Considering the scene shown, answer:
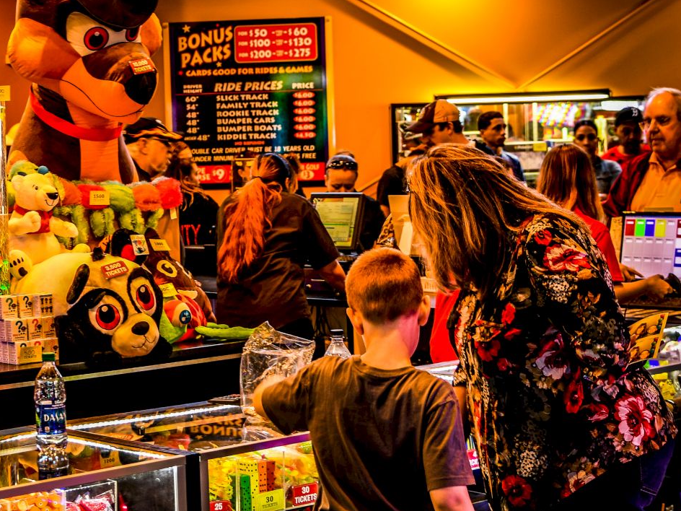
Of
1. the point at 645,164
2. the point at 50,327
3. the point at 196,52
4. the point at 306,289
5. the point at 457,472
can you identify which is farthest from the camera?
the point at 196,52

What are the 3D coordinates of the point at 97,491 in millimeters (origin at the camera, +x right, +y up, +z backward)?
(-549, -532, -2431)

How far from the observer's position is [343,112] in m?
10.5

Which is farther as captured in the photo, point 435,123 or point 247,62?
point 247,62

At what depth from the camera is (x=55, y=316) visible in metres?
4.12

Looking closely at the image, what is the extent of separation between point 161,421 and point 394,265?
0.97 metres

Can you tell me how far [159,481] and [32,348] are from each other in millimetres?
1704

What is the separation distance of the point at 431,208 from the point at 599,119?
808 centimetres

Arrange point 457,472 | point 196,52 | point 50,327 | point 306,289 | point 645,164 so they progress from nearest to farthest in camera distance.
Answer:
point 457,472 < point 50,327 < point 645,164 < point 306,289 < point 196,52

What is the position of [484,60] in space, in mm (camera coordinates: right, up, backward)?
(1380, 1872, -10352)

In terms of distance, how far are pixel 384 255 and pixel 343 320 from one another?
5025 millimetres

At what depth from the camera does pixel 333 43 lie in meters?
10.4

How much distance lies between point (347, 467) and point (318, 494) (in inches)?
6.0

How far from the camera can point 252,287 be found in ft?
17.3

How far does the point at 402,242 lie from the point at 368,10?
17.1 ft

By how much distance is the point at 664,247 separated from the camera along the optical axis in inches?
196

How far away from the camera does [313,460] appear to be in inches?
109

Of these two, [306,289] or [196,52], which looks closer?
[306,289]

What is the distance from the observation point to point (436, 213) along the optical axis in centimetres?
229

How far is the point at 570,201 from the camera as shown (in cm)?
402

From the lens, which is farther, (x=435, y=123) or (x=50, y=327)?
(x=435, y=123)

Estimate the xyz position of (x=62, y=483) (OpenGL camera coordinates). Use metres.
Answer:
(-0.59, -0.48, -2.28)

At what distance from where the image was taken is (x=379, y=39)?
34.2ft
